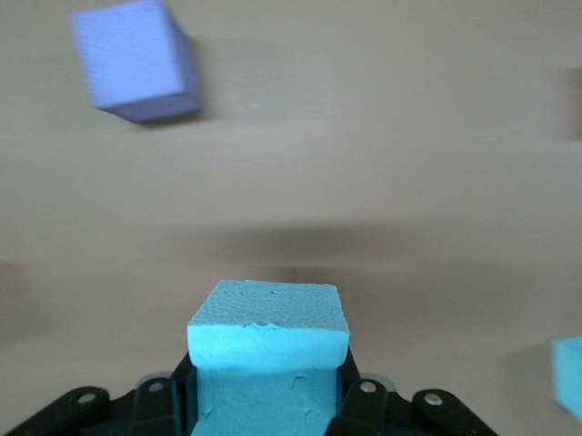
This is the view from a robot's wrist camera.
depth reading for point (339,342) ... 126 mm
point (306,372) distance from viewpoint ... 126 mm
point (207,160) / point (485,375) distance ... 323 mm
